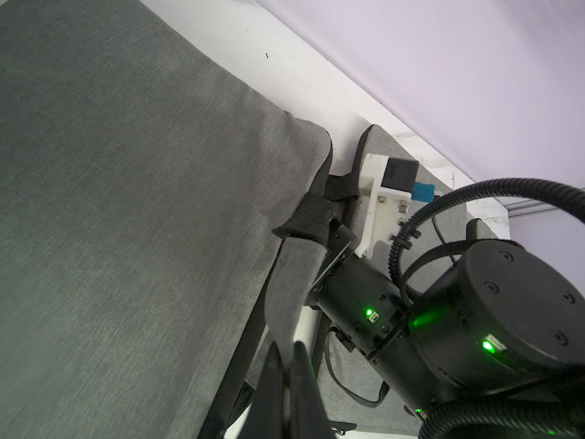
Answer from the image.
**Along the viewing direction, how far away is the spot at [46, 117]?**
Its depth is about 18.8 centimetres.

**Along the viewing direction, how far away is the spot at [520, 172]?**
Its depth is about 61.6 centimetres.

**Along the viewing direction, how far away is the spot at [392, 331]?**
Its depth is about 18.1 centimetres.

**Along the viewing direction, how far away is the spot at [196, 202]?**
Its depth is about 23.5 centimetres.

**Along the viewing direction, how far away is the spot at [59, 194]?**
Its depth is about 18.4 centimetres.

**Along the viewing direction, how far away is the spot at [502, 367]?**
Its depth is about 11.8 centimetres.

